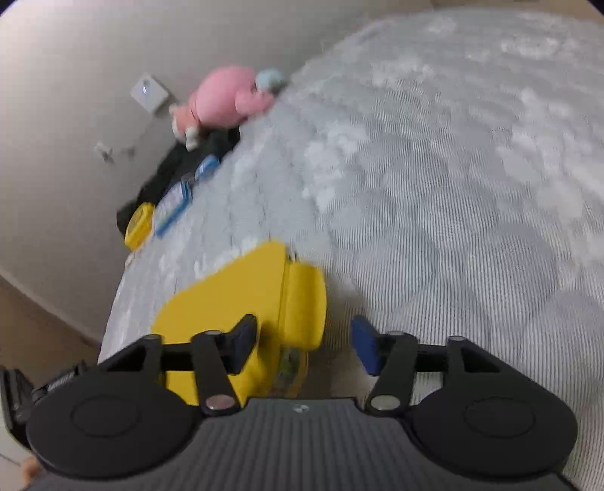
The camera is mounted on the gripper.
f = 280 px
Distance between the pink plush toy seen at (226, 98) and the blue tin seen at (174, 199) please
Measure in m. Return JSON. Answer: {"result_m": 0.406}
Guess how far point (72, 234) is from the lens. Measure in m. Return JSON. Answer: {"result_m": 1.327}
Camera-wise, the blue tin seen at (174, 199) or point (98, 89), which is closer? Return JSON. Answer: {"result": "blue tin seen at (174, 199)"}
